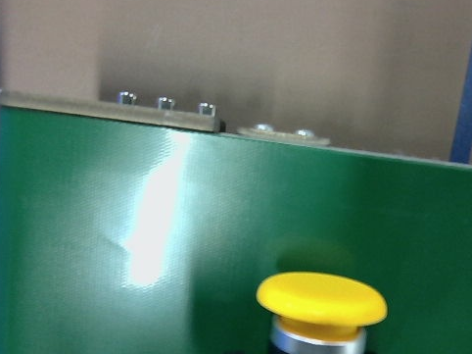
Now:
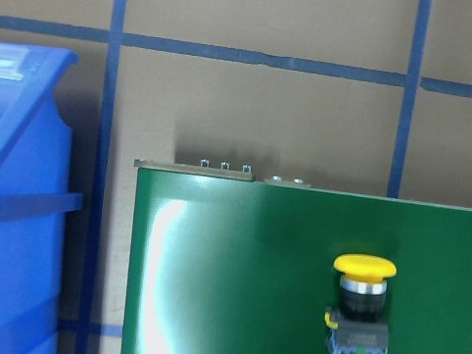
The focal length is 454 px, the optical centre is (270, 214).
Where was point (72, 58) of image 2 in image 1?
out of view
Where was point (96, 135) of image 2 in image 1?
out of view
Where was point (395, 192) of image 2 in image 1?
[462, 159]
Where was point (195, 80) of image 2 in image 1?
out of view
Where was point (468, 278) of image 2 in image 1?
out of view
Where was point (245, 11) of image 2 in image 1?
out of view
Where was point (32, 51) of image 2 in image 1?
out of view
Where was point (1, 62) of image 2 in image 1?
out of view
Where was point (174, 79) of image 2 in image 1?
out of view
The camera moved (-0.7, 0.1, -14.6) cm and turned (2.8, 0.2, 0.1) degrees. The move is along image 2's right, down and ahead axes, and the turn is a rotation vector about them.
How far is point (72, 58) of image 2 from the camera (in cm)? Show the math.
Same point in image 1: out of view, so can't triangulate
Estimated depth ≈ 32.1 cm
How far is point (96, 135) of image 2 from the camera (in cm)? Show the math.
Same point in image 1: out of view, so can't triangulate
Estimated depth ≈ 37.0 cm
